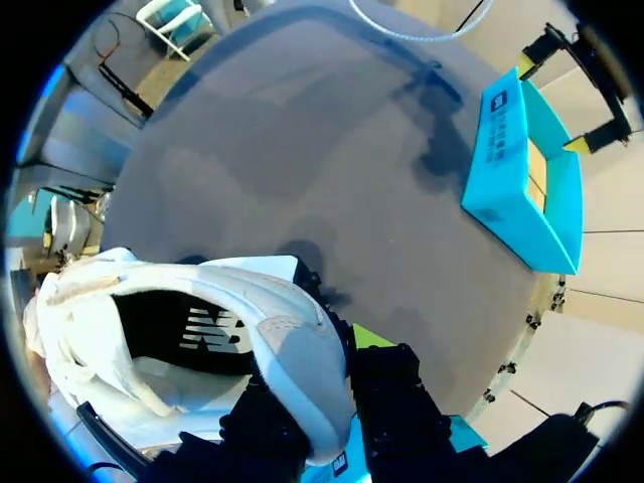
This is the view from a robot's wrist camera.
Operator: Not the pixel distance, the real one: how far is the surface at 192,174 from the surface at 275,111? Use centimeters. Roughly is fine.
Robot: 17
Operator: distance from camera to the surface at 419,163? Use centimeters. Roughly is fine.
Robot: 31
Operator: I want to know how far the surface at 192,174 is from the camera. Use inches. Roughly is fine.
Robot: 11
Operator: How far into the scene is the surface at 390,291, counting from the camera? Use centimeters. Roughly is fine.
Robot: 31
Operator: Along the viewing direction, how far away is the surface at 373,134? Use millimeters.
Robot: 302
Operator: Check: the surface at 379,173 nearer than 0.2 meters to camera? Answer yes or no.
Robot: no
